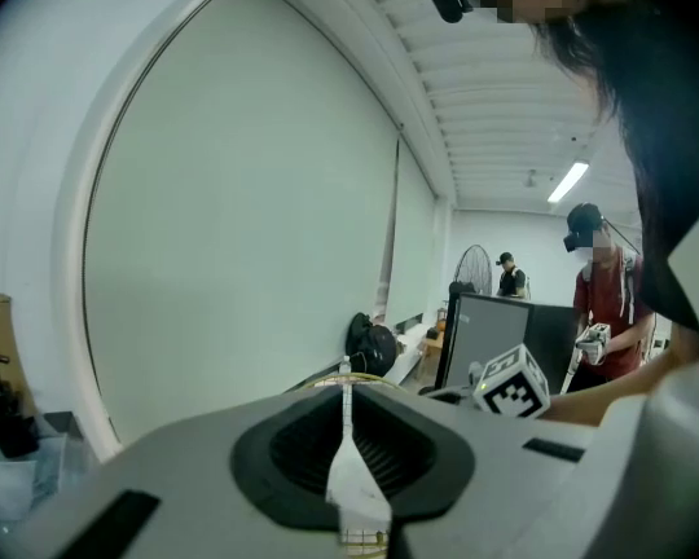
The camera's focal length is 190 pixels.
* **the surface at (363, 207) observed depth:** 1.3 m
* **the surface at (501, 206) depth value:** 3.1 m
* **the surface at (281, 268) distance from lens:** 0.8 m
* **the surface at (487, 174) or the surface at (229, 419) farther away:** The surface at (487, 174)
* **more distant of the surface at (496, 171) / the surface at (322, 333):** The surface at (496, 171)
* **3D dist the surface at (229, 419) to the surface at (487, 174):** 3.7 m
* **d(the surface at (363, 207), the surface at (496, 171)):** 2.6 m
